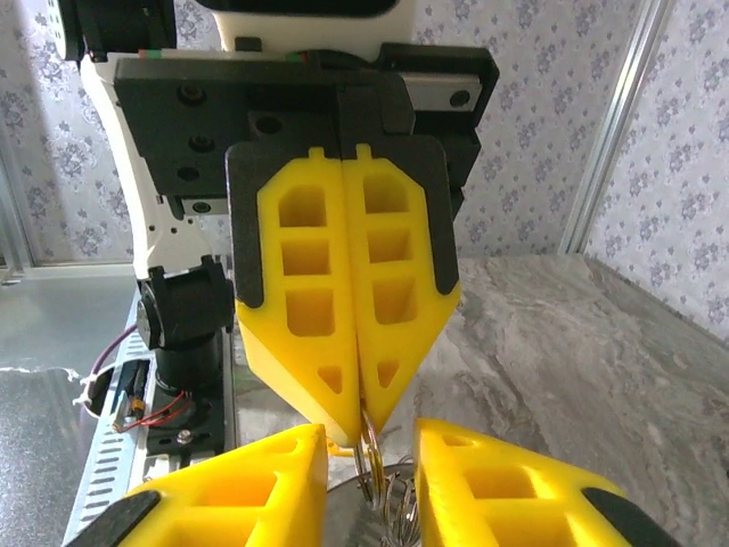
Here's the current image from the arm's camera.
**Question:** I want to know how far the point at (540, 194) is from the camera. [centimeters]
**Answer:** 90.1 centimeters

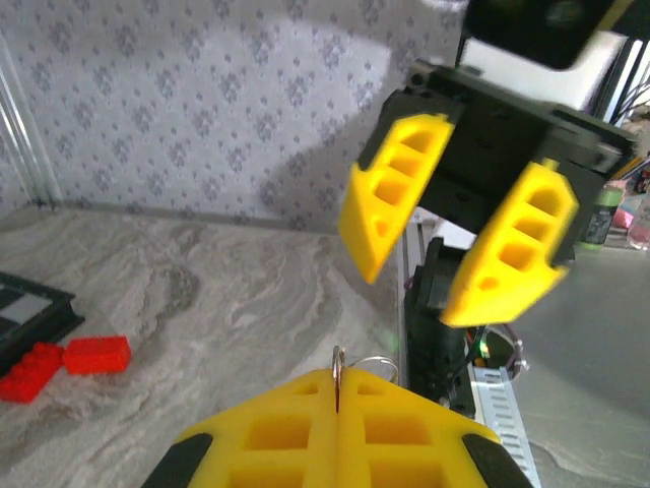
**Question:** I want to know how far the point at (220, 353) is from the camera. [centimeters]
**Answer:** 48.0 centimeters

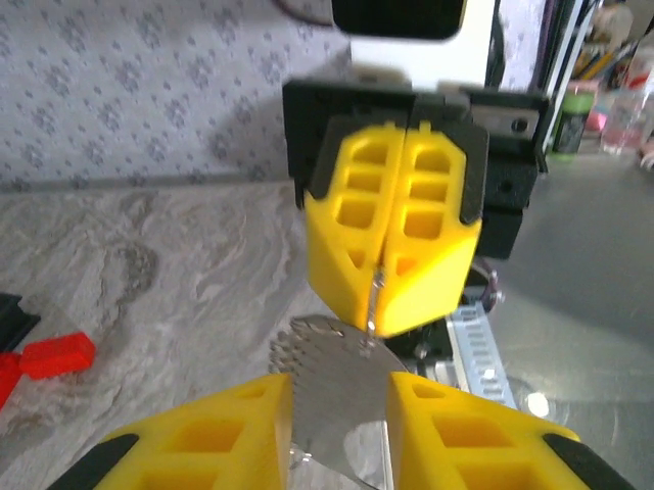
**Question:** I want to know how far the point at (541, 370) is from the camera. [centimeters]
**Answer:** 40.7 centimeters

